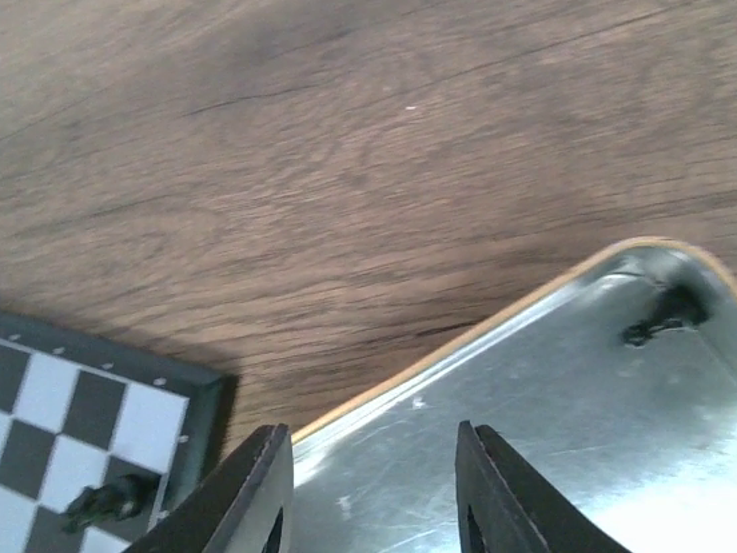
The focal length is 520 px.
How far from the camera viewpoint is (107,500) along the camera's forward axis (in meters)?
0.214

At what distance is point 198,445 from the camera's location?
8.67 inches

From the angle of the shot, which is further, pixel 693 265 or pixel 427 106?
pixel 427 106

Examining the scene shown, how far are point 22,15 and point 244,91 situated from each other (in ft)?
0.654

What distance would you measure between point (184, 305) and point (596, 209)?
19.1 cm

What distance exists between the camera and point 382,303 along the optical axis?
0.225 meters

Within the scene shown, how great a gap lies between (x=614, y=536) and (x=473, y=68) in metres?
0.195

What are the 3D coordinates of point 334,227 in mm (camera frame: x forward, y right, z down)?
(239, -16, -22)

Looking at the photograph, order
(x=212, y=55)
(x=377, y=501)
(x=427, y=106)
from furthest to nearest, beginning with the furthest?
(x=212, y=55)
(x=427, y=106)
(x=377, y=501)

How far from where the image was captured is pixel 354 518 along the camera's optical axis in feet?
0.675

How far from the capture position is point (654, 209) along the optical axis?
19.9cm

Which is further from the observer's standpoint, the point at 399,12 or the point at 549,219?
the point at 399,12

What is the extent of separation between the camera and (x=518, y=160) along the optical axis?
21.9 cm

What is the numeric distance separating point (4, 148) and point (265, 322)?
222 mm

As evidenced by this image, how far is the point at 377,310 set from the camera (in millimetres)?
224

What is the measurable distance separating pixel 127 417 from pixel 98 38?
23.3cm

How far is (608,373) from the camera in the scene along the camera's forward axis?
0.189 metres

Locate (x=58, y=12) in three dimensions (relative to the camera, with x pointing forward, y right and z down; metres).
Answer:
(0.332, -0.202, -0.172)

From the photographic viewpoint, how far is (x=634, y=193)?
0.202 m

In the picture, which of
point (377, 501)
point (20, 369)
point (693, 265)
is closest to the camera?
point (693, 265)

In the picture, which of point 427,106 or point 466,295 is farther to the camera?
point 427,106

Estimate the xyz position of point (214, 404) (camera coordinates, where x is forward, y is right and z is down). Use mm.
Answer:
(223, -66, 55)

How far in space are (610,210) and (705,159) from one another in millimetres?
39
